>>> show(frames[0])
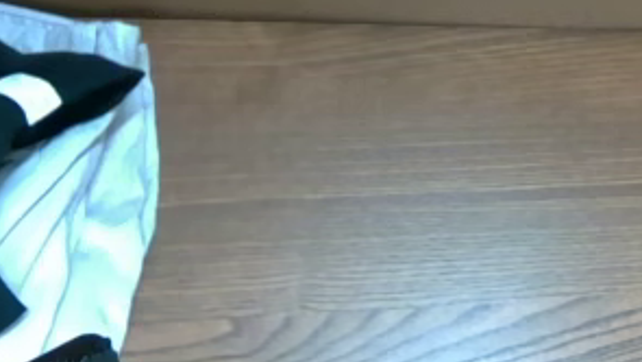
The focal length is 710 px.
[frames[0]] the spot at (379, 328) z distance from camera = 0.52 m.
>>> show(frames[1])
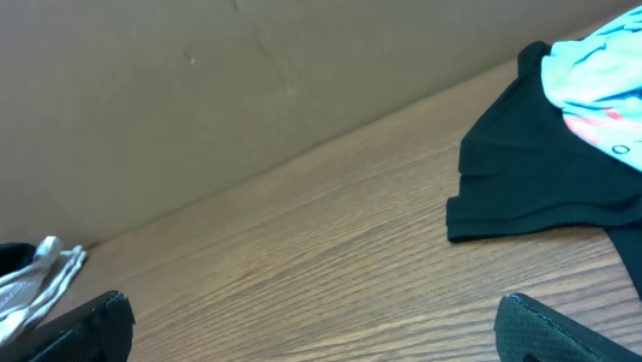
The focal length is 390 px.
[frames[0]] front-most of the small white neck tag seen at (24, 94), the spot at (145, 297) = The small white neck tag seen at (24, 94).
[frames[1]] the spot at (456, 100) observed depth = 0.54 m.
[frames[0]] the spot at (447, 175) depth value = 0.57 m.
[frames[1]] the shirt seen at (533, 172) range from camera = 0.34 m.
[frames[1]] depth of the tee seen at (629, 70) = 0.36 m.
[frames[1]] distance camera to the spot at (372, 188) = 0.47 m.
